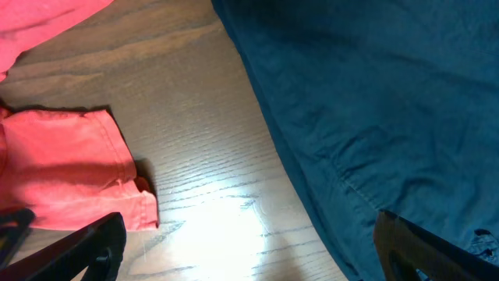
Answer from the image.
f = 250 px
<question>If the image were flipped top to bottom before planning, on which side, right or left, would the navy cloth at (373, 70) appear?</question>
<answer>right</answer>
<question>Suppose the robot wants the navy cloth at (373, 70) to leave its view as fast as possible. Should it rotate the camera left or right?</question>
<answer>left</answer>
